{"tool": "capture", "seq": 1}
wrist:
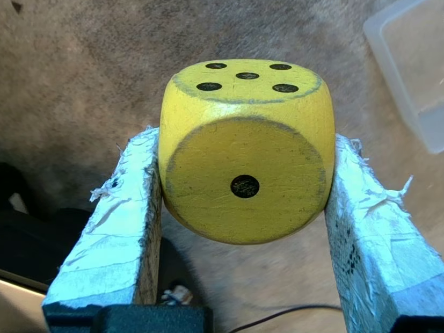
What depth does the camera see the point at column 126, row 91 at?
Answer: 46 cm
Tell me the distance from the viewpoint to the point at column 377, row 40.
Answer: 40 cm
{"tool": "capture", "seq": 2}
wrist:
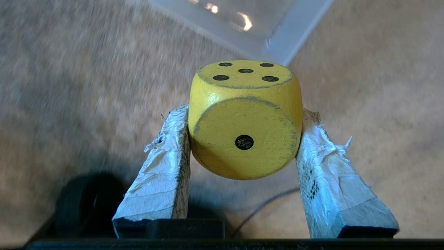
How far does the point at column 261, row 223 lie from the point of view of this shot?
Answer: 61 cm
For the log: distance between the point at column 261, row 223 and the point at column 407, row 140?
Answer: 39 cm
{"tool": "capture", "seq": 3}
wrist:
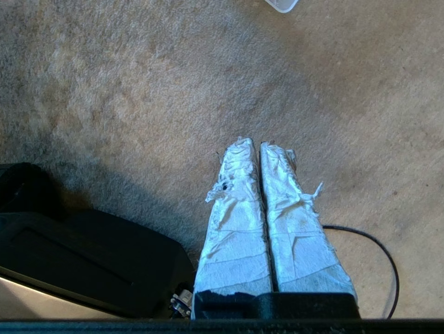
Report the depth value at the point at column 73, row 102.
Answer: 44 cm
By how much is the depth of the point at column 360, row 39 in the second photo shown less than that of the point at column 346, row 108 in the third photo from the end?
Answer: 13 cm
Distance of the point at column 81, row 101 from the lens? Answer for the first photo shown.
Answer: 46 cm
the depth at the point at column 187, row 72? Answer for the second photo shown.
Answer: 37 cm
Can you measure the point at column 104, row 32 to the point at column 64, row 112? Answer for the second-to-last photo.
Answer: 18 cm
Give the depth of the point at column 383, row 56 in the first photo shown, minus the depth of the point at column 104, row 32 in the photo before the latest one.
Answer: 7 cm
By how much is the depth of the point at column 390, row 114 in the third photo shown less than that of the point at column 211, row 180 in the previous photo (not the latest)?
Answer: 7 cm
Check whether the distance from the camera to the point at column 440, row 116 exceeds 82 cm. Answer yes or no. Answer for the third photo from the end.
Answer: No
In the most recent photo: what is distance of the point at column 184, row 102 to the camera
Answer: 44 cm
